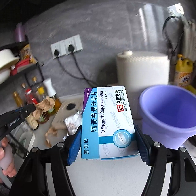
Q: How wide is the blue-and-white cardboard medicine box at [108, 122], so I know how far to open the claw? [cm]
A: Approximately 6.2 cm.
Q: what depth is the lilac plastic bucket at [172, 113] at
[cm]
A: Approximately 28.9 cm.
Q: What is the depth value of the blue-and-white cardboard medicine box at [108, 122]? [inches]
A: Approximately 4.3 in.
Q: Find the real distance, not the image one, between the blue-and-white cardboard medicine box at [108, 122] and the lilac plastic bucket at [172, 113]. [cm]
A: Approximately 30.1 cm.
